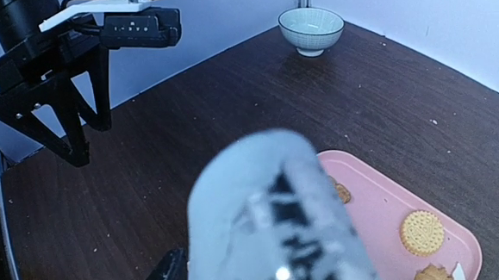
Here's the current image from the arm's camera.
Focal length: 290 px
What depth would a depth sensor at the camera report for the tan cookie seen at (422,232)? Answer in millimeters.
~221 mm.
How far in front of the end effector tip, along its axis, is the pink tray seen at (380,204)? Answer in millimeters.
~138 mm.
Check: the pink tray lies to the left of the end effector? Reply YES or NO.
NO.
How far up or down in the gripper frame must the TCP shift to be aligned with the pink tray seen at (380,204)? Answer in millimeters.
111 mm down.
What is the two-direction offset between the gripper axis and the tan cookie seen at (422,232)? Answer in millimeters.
180 mm to the right, then 113 mm down.
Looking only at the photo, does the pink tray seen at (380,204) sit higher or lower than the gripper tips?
Higher.
